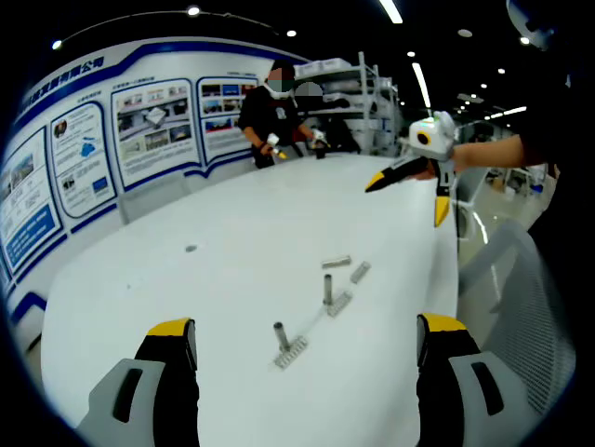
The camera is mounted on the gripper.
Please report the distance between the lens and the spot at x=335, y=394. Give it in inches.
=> 6.7
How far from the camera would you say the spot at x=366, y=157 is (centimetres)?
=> 150.0
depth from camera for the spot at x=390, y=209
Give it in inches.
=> 23.3
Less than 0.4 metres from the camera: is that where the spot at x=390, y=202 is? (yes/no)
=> no
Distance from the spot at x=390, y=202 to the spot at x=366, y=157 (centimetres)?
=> 101.1
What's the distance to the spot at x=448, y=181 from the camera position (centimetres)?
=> 24.4
